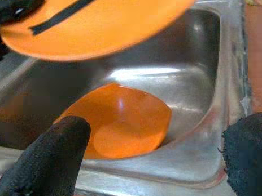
Give the depth of the surface at (244, 35) relative to the camera. Reply in plain English. Close to 306 mm.
Determine whether the shallow bowl at (120, 119) or the surface at (109, 181) is closer to the camera. Reply in plain English. The closer one is the surface at (109, 181).
Tell me the distance from the camera to the surface at (225, 97). Reply in plain English. Roughly 223 mm.
The surface at (78, 110) is how far from the camera? Reply in plain English. 446 mm, roughly.
Quick one: the surface at (226, 82) or the surface at (121, 63), which is farther out from the camera? Reply in plain English. The more distant is the surface at (121, 63).
Give the depth of the surface at (26, 93) relative to the camera. Reply in plain English. Roughly 438 mm.
I need the actual distance from the surface at (26, 93) to the shallow bowl at (120, 119), not the on-screen one. Reply in plain English. 185 mm or so.
